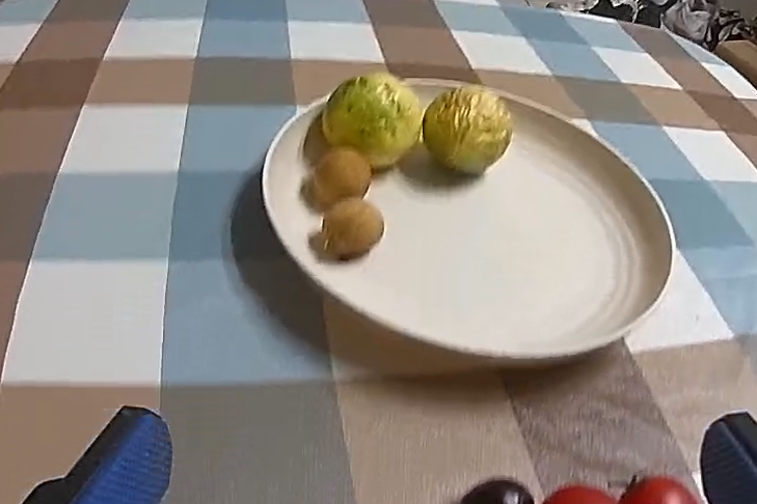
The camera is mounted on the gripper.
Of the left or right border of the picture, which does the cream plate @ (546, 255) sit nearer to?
right
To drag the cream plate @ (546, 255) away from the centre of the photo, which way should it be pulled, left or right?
right
